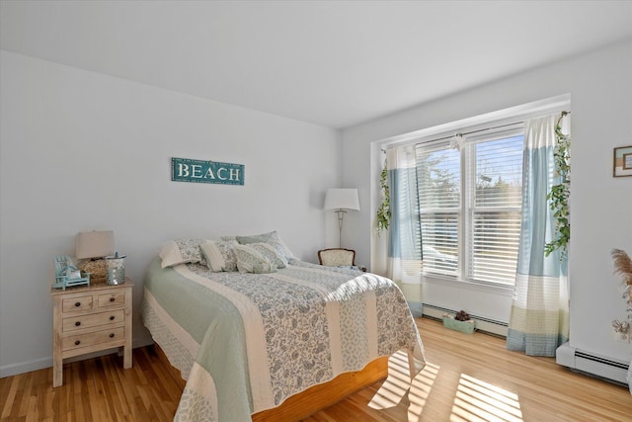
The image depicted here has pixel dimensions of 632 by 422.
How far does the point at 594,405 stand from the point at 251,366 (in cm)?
230

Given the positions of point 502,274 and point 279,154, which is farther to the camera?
point 279,154

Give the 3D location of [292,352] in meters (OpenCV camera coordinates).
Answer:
(-0.13, 0.80, 1.83)

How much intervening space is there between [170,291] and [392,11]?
2.48 metres

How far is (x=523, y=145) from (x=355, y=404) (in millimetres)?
2792

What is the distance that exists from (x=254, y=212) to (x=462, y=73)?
2671mm

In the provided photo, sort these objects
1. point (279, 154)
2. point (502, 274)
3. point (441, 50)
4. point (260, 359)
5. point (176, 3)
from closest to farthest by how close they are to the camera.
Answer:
point (260, 359) < point (176, 3) < point (441, 50) < point (502, 274) < point (279, 154)

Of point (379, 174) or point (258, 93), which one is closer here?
point (258, 93)

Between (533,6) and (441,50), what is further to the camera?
(441,50)

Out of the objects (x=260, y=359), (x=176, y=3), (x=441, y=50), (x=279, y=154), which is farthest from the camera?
(x=279, y=154)

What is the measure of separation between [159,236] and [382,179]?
9.42 feet

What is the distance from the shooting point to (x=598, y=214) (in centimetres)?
257

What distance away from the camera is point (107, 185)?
301cm

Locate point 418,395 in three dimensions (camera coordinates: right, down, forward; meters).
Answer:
(0.72, 1.31, 2.29)

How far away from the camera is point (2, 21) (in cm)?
221

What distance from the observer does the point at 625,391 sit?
2320 millimetres

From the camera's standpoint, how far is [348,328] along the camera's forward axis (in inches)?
83.2

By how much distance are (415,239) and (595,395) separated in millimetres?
2204

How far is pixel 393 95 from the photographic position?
353cm

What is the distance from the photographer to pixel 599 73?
2.56 meters

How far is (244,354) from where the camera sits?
1.65 metres

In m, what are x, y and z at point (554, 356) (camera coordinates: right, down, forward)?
(2.14, 1.30, 2.90)

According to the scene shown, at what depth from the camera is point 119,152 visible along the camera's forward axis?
10.1 feet
